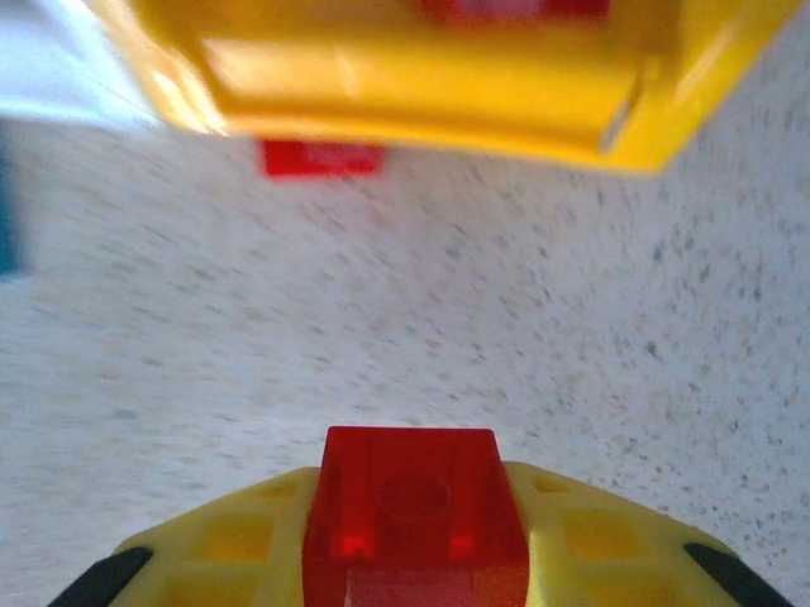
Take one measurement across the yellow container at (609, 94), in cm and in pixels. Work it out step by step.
Physical span ≈ 12.0 cm
Edges: (143, 85), (732, 85)
Apparent span = 732 - 143 = 589 px
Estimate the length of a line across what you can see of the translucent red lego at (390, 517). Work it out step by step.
Physical span ≈ 2.9 cm
Edges: (310, 517), (517, 517)
Apparent span = 517 - 310 = 207 px
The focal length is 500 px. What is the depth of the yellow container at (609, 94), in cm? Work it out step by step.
Distance from the camera = focal length × physical span / apparent span = 500 × 12.0 / 589 = 10.2 cm
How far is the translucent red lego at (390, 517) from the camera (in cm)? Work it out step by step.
Distance from the camera = focal length × physical span / apparent span = 500 × 2.9 / 207 = 7.0 cm
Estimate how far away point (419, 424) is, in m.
0.176
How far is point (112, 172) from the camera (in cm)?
15.7
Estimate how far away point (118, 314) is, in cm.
17.3
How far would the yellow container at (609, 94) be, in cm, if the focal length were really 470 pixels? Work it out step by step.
Distance from the camera = focal length × physical span / apparent span = 470 × 12.0 / 589 = 9.6 cm
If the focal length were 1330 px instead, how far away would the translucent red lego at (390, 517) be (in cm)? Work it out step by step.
Distance from the camera = focal length × physical span / apparent span = 1330 × 2.9 / 207 = 18.6 cm
